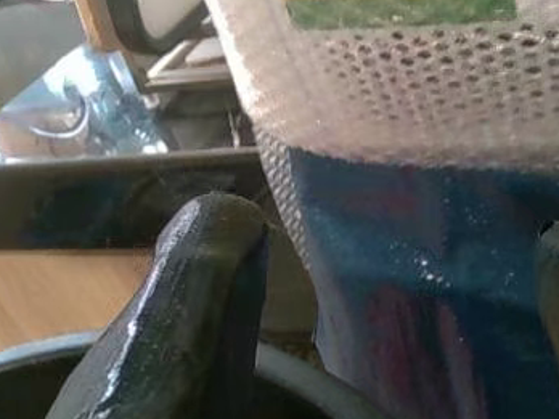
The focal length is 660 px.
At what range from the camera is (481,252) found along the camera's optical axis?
10.90 inches

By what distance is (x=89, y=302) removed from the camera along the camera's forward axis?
627 mm

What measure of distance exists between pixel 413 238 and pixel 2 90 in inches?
37.41

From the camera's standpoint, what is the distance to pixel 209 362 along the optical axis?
2.60 inches

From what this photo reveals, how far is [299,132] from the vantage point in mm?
274

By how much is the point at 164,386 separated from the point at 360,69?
0.187 metres

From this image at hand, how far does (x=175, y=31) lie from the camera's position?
447 millimetres

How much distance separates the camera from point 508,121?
0.223 m

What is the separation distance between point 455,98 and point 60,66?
544 millimetres

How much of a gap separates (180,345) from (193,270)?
1.1 cm

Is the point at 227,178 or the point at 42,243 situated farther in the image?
the point at 42,243

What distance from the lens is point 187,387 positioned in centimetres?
6.3

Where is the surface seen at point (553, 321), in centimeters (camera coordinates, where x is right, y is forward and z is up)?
(4.2, 9.8, -1.7)

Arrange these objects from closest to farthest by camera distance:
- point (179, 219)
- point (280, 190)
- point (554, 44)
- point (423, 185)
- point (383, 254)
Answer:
point (179, 219) < point (554, 44) < point (423, 185) < point (383, 254) < point (280, 190)

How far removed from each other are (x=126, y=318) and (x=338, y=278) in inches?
10.90

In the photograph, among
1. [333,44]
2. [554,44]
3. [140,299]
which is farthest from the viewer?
[333,44]

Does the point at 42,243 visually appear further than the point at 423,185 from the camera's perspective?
Yes

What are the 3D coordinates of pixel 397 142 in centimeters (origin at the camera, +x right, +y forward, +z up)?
(4.7, 25.2, 2.7)

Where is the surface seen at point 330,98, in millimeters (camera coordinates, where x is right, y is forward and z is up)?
(20, 250, 43)

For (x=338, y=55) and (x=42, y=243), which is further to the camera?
(x=42, y=243)

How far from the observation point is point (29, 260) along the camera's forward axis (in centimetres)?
61.9

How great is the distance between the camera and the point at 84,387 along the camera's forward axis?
65mm

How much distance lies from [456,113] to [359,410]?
12.5 cm
